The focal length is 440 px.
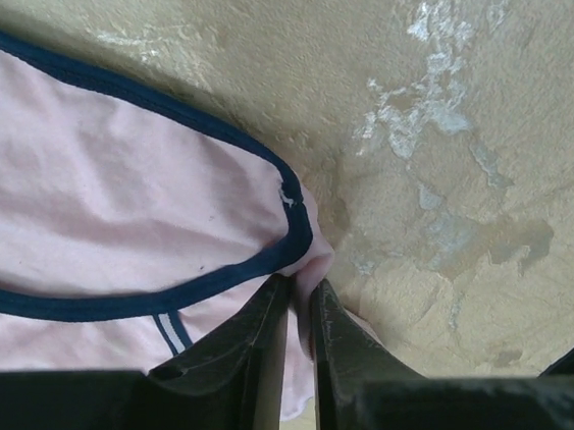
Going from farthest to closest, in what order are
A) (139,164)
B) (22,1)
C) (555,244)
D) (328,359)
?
1. (555,244)
2. (139,164)
3. (22,1)
4. (328,359)

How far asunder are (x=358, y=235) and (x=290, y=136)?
0.136 ft

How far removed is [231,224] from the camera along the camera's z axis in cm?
13.4

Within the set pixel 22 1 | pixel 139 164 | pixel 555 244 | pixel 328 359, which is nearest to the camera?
pixel 328 359

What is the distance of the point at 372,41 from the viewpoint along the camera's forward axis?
104mm

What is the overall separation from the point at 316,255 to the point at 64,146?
0.078 m

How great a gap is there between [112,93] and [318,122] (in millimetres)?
52

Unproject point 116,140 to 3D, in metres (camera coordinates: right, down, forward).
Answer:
(-0.044, -0.020, 0.118)

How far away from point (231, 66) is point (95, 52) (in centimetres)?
3.2

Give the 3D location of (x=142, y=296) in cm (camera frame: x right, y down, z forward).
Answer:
(-4.8, 2.7, 15.2)

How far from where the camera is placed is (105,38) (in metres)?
0.105

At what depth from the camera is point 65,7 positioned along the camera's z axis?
0.331 feet

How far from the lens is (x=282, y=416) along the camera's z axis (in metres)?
0.188

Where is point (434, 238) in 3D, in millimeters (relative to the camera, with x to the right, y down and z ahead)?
(49, 8, 141)

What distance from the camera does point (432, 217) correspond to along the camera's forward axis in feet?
0.446

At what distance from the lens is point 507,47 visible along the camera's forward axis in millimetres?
104

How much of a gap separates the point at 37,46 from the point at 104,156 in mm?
29

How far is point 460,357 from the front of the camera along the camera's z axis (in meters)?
0.180

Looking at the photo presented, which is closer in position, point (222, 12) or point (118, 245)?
point (222, 12)

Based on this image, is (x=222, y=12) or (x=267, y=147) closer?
(x=222, y=12)

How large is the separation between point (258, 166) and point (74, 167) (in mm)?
49

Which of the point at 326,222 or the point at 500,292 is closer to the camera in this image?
the point at 326,222

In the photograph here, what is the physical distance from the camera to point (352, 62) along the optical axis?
107 mm
